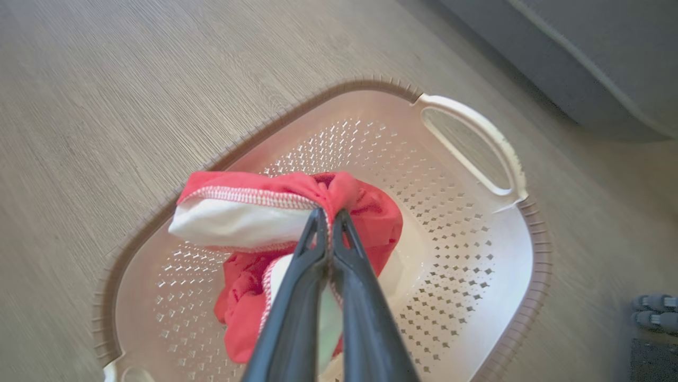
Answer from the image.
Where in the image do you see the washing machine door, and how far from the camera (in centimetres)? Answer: Not in view.
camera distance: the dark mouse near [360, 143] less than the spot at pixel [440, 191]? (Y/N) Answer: Not found.
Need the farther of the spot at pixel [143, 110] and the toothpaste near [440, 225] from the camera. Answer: Can't see any toothpaste.
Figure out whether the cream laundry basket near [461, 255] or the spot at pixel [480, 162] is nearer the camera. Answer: cream laundry basket near [461, 255]
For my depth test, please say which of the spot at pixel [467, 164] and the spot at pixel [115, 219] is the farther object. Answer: spot at pixel [115, 219]
